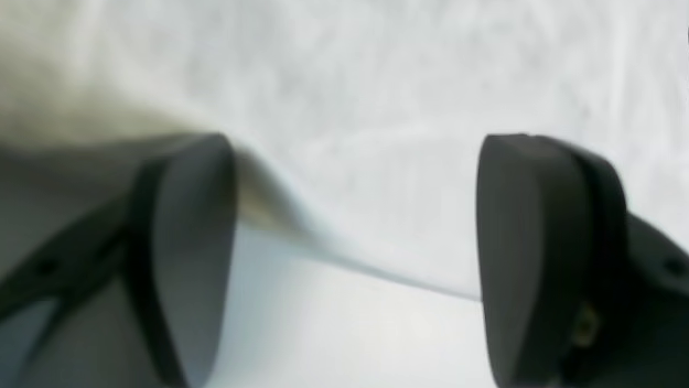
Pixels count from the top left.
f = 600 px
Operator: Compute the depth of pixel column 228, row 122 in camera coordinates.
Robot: 11.8 cm
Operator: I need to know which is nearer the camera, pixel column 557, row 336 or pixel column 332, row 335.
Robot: pixel column 557, row 336
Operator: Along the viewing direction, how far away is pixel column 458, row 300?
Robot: 13.7 cm
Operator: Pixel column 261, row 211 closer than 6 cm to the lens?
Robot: no
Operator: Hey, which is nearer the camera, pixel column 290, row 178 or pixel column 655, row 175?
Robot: pixel column 290, row 178
